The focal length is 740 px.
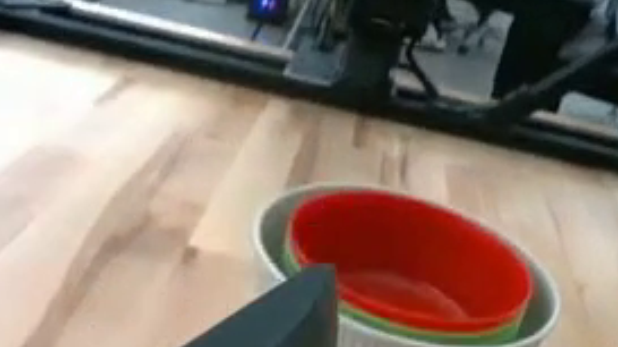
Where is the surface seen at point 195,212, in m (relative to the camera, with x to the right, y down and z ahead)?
(-0.077, 0.027, 0.535)

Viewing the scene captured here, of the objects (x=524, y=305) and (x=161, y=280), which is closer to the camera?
(x=524, y=305)

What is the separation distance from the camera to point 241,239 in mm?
510

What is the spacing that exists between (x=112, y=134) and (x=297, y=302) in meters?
0.57

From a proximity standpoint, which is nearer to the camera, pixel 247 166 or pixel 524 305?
pixel 524 305

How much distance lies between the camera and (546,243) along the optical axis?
0.60 m

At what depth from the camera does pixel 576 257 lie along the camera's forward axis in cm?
58.3

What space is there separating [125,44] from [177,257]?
1.398 ft

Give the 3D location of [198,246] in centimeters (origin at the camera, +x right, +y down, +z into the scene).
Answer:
(-6.9, 4.7, 49.1)

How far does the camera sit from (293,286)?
100 millimetres

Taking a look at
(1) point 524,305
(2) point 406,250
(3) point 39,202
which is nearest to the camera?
(1) point 524,305

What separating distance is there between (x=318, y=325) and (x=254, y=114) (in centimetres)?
67.3

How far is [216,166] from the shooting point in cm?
62.3

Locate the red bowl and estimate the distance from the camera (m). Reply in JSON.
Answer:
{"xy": [415, 266], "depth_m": 0.398}

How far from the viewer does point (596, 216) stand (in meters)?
0.69

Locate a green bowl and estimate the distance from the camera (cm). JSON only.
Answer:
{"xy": [499, 332], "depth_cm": 30.5}

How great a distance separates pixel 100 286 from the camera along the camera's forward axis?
1.410 feet

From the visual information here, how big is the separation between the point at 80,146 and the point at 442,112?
404 mm

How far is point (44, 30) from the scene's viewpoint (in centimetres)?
84.3
